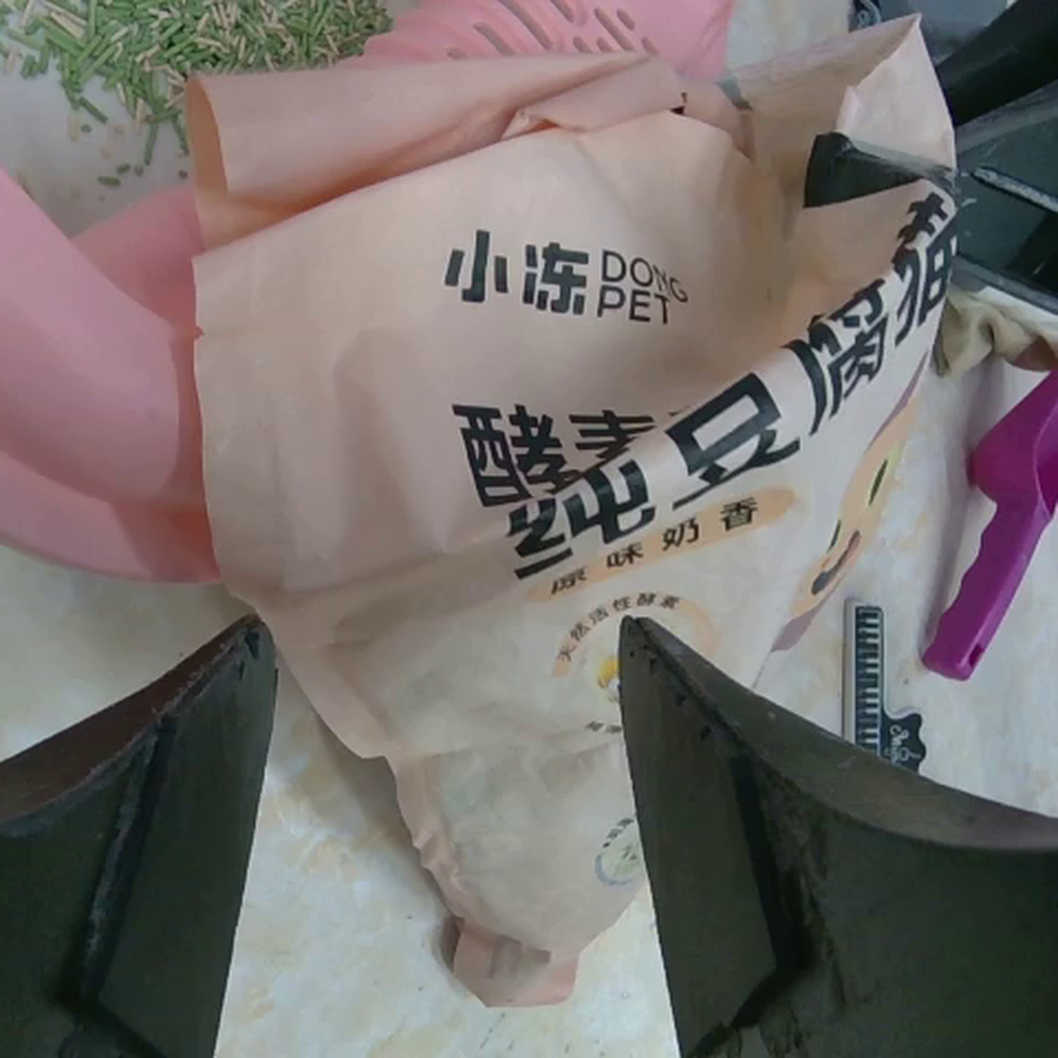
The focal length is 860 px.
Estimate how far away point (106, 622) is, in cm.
22.7
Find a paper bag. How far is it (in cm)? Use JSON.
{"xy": [547, 369], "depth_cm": 17.8}
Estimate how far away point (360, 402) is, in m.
0.154
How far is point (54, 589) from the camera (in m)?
0.219
